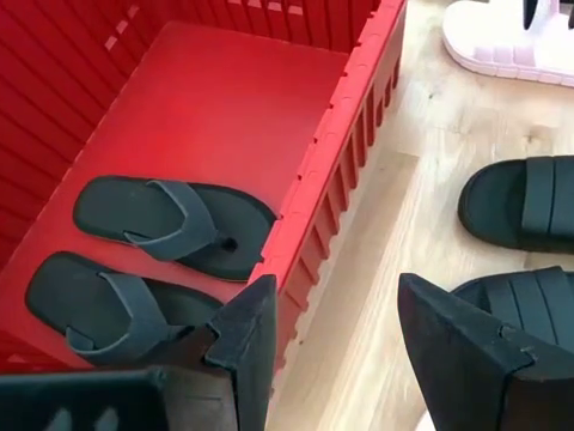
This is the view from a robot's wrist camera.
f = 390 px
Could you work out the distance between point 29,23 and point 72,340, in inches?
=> 14.4 inches.
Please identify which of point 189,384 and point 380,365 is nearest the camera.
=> Point 189,384.
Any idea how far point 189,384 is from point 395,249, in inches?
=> 16.1 inches.
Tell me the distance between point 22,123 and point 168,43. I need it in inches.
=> 10.0 inches.
